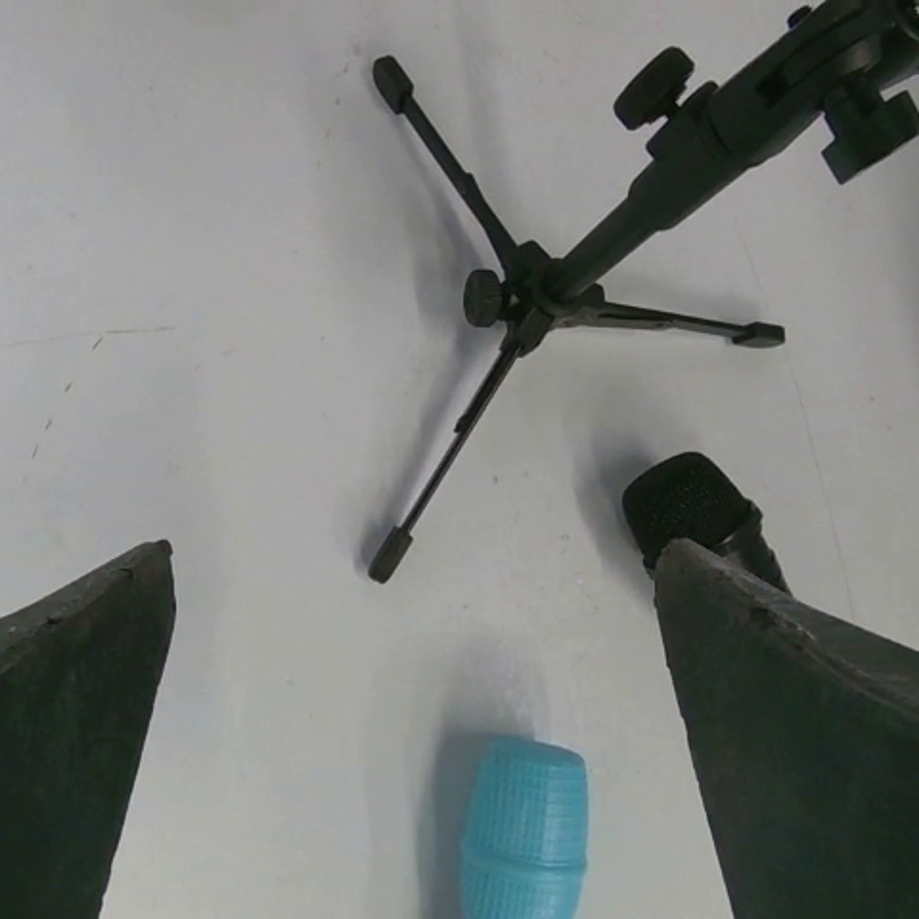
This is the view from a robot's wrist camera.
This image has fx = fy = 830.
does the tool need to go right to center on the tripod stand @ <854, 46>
Yes
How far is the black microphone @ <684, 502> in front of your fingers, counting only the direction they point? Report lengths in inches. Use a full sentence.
The axial distance from the jaws to the black microphone @ <684, 502> is 4.3 in.
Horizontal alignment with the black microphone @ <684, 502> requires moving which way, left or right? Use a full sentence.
Measured against the claw, the black microphone @ <684, 502> lies right.
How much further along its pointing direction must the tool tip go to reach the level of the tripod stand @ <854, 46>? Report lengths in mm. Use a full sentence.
Counting only the direction the gripper points, the tripod stand @ <854, 46> is ahead of the jaw tips by 91 mm.
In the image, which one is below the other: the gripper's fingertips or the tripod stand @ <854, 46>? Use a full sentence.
The gripper's fingertips appear below the tripod stand @ <854, 46> in the image.
